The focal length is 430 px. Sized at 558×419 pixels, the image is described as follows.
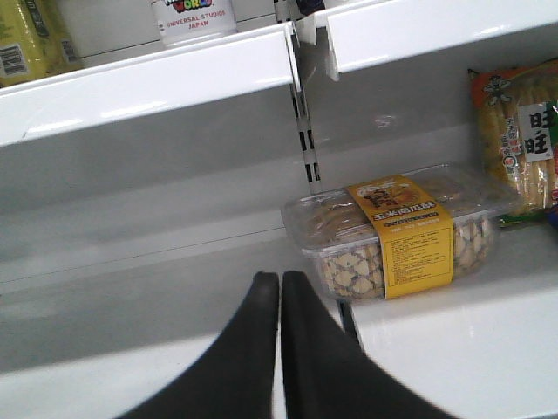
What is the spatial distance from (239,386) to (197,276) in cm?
56.3

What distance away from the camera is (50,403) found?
43.8 centimetres

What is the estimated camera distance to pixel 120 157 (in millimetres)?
621

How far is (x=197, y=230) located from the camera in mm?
659

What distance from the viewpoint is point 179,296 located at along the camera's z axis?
1.885 feet

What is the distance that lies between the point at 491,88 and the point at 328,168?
228 mm

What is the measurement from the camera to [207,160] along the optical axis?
2.036 ft

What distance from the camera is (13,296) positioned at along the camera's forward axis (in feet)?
2.216

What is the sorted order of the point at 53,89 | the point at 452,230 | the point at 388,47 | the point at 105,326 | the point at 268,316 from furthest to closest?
the point at 105,326, the point at 452,230, the point at 53,89, the point at 388,47, the point at 268,316

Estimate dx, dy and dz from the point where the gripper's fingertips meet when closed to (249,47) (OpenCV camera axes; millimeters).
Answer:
(-16, -108, 113)

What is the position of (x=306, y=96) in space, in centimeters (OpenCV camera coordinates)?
(3.7, -13.1, 58.7)

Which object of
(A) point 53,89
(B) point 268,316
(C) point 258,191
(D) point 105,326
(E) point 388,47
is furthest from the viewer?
(C) point 258,191

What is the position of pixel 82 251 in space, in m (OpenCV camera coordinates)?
(-0.305, 0.091, 0.675)

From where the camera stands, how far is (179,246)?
669mm

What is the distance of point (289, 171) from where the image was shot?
24.60 inches

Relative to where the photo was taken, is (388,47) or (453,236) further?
(453,236)

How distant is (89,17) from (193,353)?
427mm

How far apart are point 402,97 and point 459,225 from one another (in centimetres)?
22.7

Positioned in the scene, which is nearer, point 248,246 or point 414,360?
point 414,360

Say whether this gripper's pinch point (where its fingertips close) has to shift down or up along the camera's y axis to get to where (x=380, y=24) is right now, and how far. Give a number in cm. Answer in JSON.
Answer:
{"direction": "up", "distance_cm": 10.9}

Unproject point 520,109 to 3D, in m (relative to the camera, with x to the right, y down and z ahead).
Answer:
(0.292, -0.102, 0.531)

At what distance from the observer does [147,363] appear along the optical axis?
1.520 feet

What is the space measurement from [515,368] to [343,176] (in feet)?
1.105

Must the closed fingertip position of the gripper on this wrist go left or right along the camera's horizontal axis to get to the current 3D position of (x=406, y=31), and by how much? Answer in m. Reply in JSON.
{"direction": "right", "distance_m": 0.059}

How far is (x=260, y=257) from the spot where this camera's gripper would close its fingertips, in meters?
0.503

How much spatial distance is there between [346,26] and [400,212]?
0.275 metres
